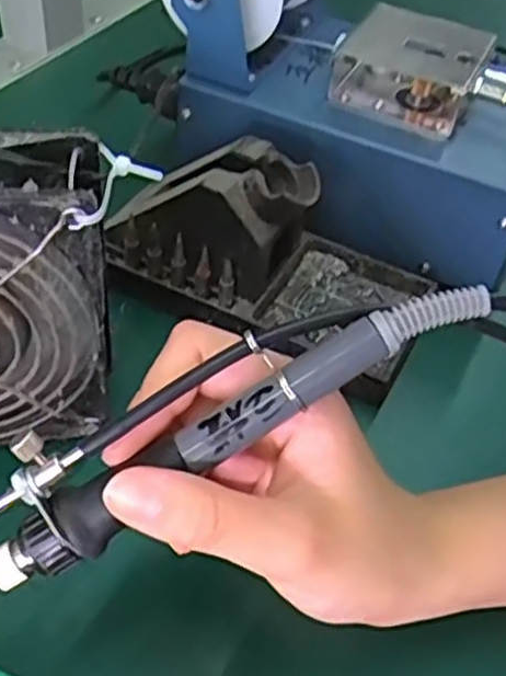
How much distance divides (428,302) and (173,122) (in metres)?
0.242

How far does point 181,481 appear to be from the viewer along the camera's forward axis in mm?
214

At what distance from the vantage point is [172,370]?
23.3cm

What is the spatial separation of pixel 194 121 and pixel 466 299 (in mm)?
232

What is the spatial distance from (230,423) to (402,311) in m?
0.057

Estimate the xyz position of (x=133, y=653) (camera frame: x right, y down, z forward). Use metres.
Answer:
(-0.047, 0.125, 0.317)

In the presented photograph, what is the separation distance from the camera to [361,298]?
398 mm

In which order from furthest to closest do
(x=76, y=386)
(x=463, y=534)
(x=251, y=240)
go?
(x=251, y=240)
(x=76, y=386)
(x=463, y=534)

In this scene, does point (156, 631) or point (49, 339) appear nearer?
point (49, 339)

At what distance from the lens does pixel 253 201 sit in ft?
1.134

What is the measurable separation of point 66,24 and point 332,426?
16.03 inches

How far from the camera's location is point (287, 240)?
1.243ft

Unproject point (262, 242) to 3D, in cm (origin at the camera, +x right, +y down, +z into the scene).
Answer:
(0.4, -4.1, 34.6)

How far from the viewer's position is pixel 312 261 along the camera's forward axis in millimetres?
406

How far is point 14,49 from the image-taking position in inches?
20.85

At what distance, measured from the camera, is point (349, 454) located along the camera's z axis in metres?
0.239

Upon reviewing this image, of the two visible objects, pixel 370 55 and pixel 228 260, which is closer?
pixel 228 260

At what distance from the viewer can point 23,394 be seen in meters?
0.300

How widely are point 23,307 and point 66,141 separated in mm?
57

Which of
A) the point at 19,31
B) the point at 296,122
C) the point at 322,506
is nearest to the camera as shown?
the point at 322,506

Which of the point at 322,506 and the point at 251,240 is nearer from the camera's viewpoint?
the point at 322,506

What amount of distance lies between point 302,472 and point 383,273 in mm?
184

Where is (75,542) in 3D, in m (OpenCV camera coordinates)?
(-0.049, 0.056, 0.221)
